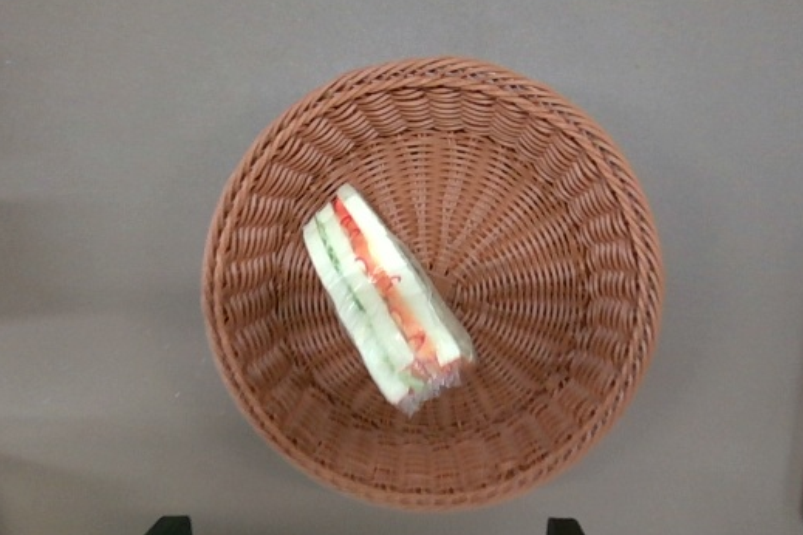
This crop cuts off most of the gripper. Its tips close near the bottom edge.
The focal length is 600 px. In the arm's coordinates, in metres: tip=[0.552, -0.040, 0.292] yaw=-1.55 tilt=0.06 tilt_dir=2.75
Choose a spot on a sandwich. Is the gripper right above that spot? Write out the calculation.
Sandwich: at (384, 299)
Where the gripper would land: (401, 366)
Offset right in the image ~ -0.010 m
Offset up in the image ~ 0.031 m
Image right, in the arm's axes = (cos(yaw), sin(yaw)) = (cos(-1.55), sin(-1.55)) = (0.021, -1.000)
Image up, in the arm's axes = (-sin(yaw), cos(yaw)) = (1.000, 0.021)
Move = offset right * image right + offset up * image up = -0.010 * (0.021, -1.000) + 0.031 * (1.000, 0.021) = (0.031, 0.011) m
New position = tip + move = (0.552, -0.040) + (0.031, 0.011) = (0.583, -0.029) m
Distance to move = sqrt(0.031**2 + 0.011**2) = 0.033 m
Lined up (within 0.02 m)? 0.033 >= 0.02, so no
